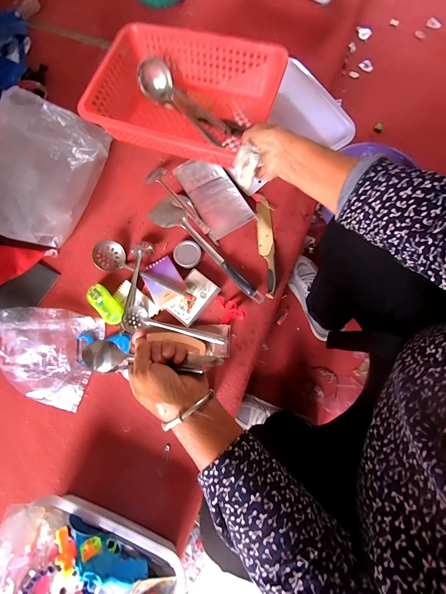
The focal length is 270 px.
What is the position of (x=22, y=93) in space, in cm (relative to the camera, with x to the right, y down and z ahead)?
(-45.0, -45.8, 60.4)

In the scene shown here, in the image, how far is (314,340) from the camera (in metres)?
0.747

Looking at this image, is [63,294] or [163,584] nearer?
[163,584]

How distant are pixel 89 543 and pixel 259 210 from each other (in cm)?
71.2

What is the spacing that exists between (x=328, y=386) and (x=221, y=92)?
735 mm

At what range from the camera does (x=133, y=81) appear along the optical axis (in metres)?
0.534

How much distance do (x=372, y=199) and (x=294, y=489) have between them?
32.3cm

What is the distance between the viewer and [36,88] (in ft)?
2.390

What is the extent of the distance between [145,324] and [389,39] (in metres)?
1.354

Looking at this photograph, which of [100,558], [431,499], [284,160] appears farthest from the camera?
[100,558]

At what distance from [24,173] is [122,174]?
0.208m

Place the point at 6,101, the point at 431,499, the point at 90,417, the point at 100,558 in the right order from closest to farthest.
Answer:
the point at 431,499 < the point at 100,558 < the point at 90,417 < the point at 6,101

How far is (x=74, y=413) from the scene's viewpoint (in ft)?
1.782

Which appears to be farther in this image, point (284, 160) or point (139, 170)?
point (139, 170)

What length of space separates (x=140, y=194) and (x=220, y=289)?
0.321 m

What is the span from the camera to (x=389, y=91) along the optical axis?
0.954 meters

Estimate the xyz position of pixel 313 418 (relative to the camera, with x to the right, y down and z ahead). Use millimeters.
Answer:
(232, 312, 690)

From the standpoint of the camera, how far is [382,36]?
100.3cm

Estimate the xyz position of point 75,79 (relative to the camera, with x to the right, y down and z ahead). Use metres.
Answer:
(-0.404, -0.598, 0.736)

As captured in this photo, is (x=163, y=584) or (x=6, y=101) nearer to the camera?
(x=163, y=584)

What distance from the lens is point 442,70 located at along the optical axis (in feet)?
3.190

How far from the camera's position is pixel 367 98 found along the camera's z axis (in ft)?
3.153

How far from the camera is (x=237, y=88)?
53.8 cm
